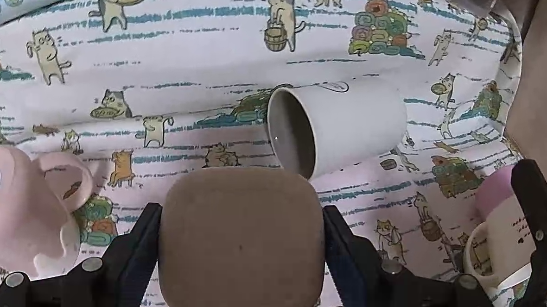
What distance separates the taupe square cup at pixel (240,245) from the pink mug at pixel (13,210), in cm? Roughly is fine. 14 cm
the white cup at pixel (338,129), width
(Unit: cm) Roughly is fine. 6 cm
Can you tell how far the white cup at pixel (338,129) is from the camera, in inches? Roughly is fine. 8 in
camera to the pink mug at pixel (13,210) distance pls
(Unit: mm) 127 mm
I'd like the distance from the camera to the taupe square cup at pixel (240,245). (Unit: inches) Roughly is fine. 4 in
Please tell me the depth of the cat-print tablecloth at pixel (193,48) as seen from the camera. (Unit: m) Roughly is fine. 0.21 m
